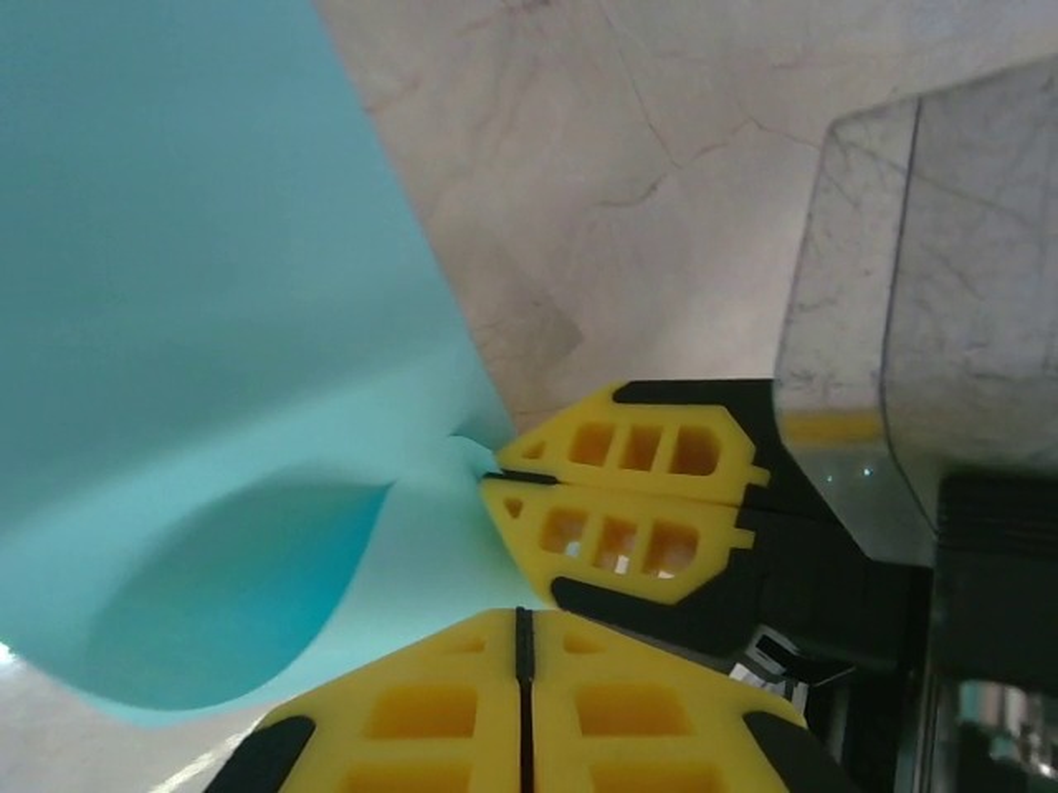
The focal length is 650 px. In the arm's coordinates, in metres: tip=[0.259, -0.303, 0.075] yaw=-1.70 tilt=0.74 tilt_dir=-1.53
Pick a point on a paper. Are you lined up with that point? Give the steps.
Paper: at (243, 372)
Going straight down, the gripper lands at: (337, 502)
Gap right in the picture ≈ -0.015 m
Gap up in the picture ≈ 0.031 m
Picture right, in the arm's axes = (cos(yaw), sin(yaw)) = (cos(-1.70), sin(-1.70)) = (-0.129, -0.992)
Picture up, in the arm's axes = (-sin(yaw), cos(yaw)) = (0.992, -0.129)
Move = gap right · picture right + gap up · picture up = -0.015 · (-0.129, -0.992) + 0.031 · (0.992, -0.129) = (0.033, 0.011) m
New position = tip + move = (0.259, -0.303) + (0.033, 0.011) = (0.292, -0.292) m
Distance to move = √(0.033² + 0.011²) = 0.035 m
Lined up (within 0.02 m)? 0.035 ≥ 0.02, so no
